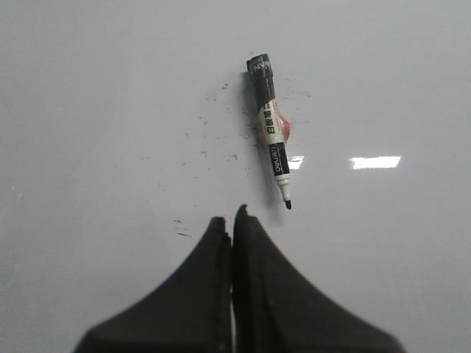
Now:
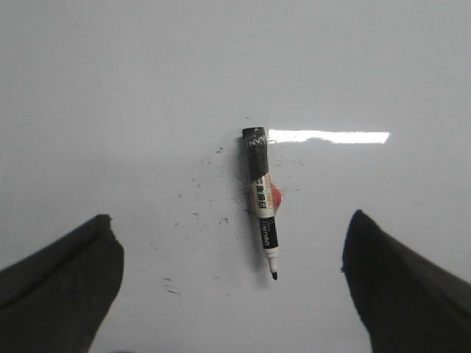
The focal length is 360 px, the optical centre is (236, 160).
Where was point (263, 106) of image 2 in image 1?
[266, 40]
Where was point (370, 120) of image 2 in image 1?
[375, 47]
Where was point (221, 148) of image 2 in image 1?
[226, 85]
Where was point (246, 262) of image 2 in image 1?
[258, 199]
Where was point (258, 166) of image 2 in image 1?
[265, 90]
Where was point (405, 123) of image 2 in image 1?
[411, 48]
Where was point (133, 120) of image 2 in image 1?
[138, 62]
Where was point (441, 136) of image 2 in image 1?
[448, 58]
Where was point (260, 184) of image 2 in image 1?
[268, 109]
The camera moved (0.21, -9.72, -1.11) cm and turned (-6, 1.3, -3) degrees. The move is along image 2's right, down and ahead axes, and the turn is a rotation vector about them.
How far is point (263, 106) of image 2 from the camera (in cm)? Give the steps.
Same point in image 1: (266, 40)
Lens distortion: small
Without the rotation = (266, 40) rotated by (6, -1.3, 3) degrees = (266, -2)
Parallax in y = -2 - 106 = -108 px
Pixels from centre = -2 - 160 = -162 px
Depth = (focal length * move down - pixels from centre * move ahead) / parallax = (360 * (-9.72) - (-162) * (-1.11)) / (-108) = (-3499.2 - 179.82) / (-108) = -3679.02 / (-108) = 34.1 cm
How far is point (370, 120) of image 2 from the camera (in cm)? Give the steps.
Same point in image 1: (375, 47)
Lens distortion: small
Without the rotation = (375, 47) rotated by (6, -1.3, 3) degrees = (378, 13)
Parallax in y = 13 - 120 = -107 px
Pixels from centre = 13 - 160 = -147 px
Depth = (focal length * move down - pixels from centre * move ahead) / parallax = (360 * (-9.72) - (-147) * (-1.11)) / (-107) = (-3499.2 - 163.17) / (-107) = -3662.37 / (-107) = 34.2 cm
